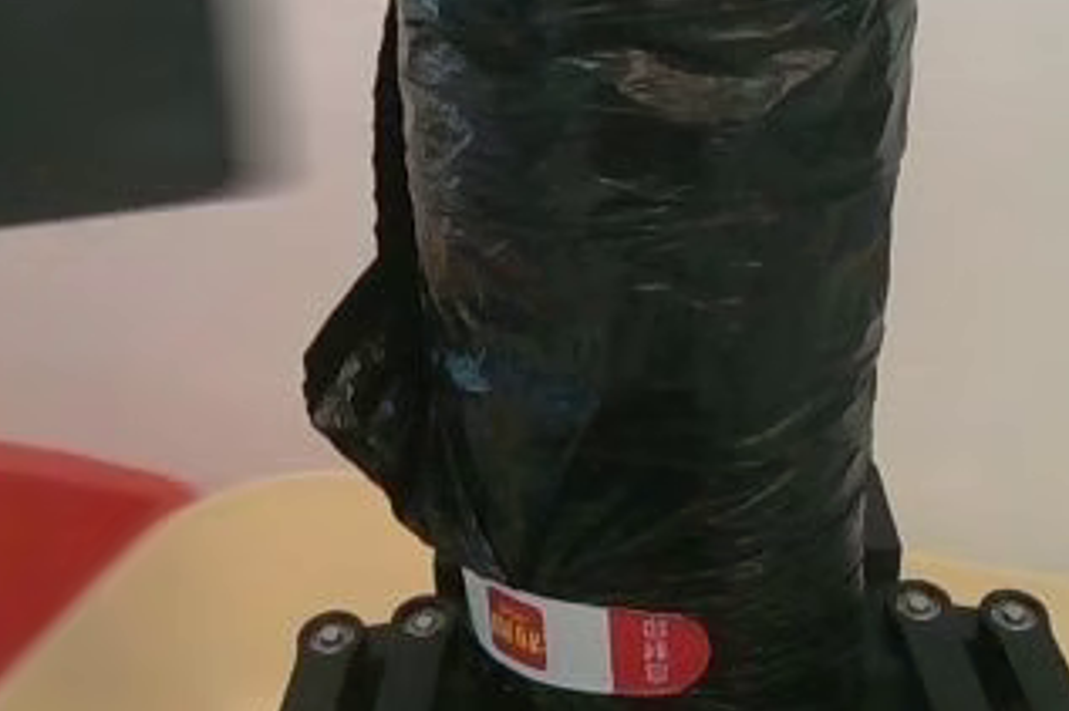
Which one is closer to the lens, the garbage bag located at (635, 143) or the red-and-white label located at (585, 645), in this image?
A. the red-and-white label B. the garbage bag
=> B
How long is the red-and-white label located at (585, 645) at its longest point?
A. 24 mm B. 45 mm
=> A
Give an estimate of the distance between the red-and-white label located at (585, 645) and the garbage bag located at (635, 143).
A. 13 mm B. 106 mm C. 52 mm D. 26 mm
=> C
